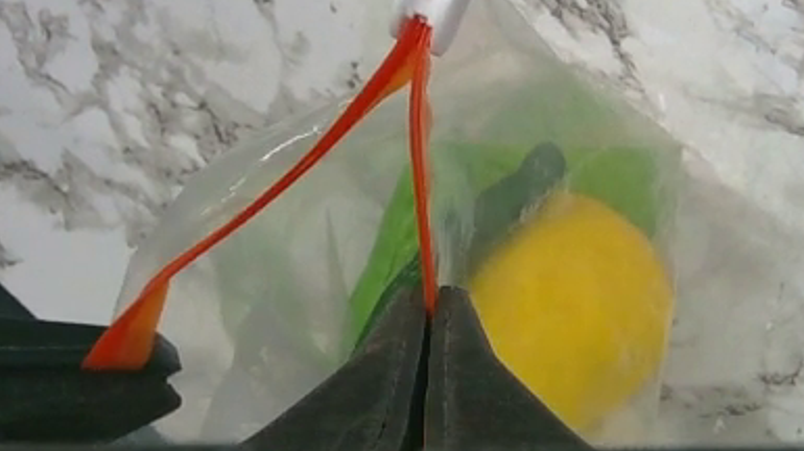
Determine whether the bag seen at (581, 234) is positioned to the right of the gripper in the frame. Yes
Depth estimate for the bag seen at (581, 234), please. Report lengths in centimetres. 22.6 cm, roughly.
